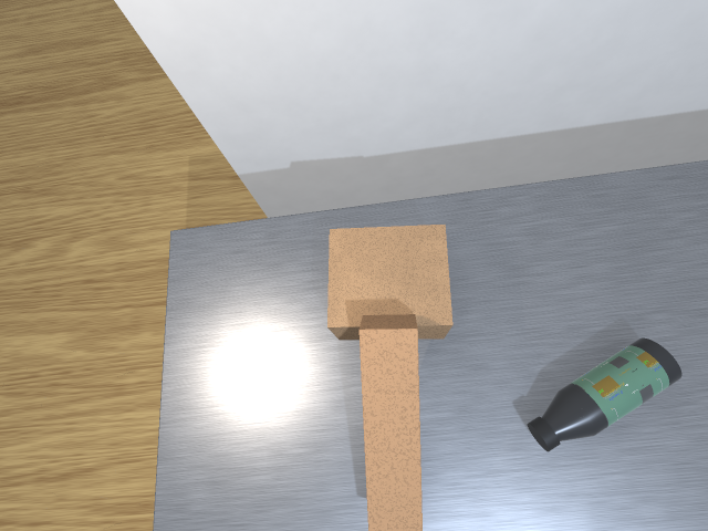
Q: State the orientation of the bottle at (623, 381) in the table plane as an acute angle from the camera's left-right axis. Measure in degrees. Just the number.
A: 30
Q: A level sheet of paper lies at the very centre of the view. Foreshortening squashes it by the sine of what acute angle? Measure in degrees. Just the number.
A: 70
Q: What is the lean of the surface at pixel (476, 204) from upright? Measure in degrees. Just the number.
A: 90
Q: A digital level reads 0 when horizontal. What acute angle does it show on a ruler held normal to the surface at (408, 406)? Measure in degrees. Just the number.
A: 62
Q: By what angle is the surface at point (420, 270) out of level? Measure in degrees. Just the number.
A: 0
